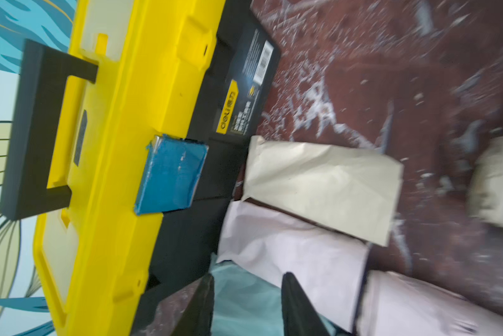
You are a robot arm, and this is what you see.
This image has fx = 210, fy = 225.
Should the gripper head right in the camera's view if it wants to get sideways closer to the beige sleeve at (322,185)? Yes
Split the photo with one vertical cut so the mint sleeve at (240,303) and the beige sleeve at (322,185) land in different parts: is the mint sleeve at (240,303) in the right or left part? Left
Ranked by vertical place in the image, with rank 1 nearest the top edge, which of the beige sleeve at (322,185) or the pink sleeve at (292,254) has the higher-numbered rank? The pink sleeve
